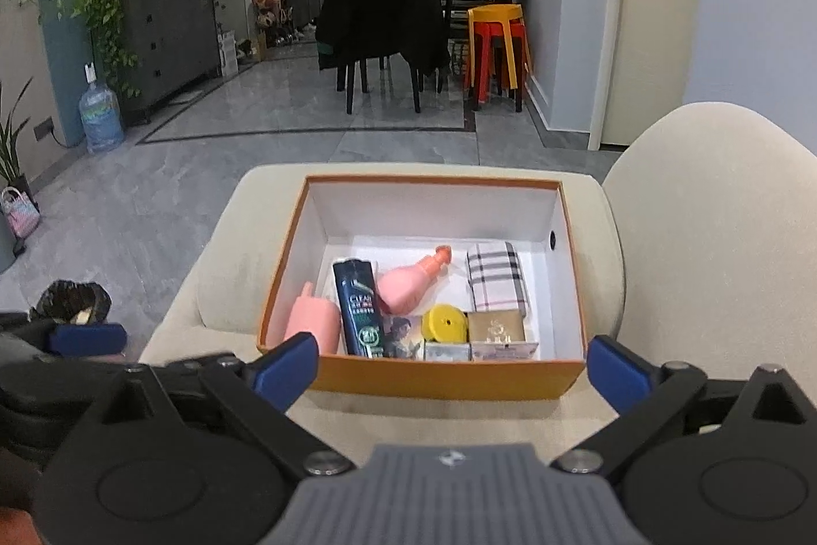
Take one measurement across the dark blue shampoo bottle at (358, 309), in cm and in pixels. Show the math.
Physical span ≈ 3.6 cm
Endpoints: (341, 312), (377, 306)
Apparent span = √((377 − 341)² + (312 − 306)²) = 36 px
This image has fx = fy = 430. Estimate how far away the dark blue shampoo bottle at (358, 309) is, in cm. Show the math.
Distance = focal length × physical span / apparent span = 430 × 3.6 / 36 = 43.0 cm
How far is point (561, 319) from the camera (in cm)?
44.2
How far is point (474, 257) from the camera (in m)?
0.502
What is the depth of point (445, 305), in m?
0.453
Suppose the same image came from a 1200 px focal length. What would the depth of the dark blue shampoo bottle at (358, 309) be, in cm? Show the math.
Distance = focal length × physical span / apparent span = 1200 × 3.6 / 36 = 120.0 cm
